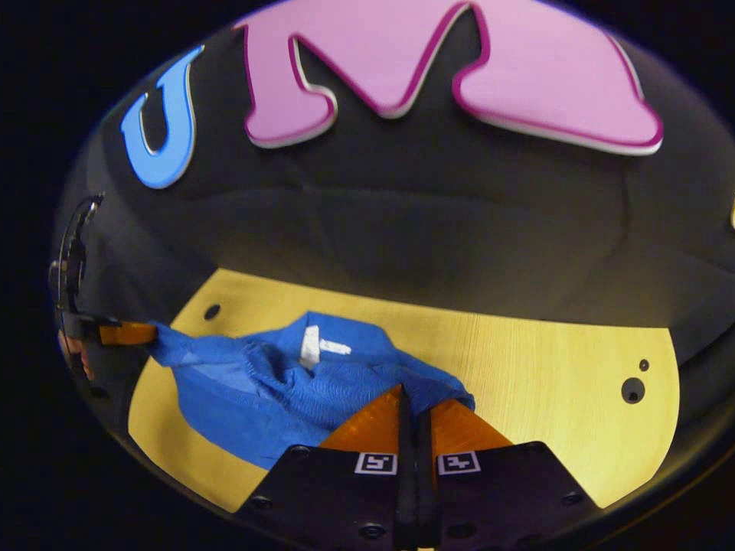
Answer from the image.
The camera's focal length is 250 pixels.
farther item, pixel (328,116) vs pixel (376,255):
pixel (376,255)
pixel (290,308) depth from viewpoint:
18.8 inches
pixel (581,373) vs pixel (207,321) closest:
pixel (581,373)
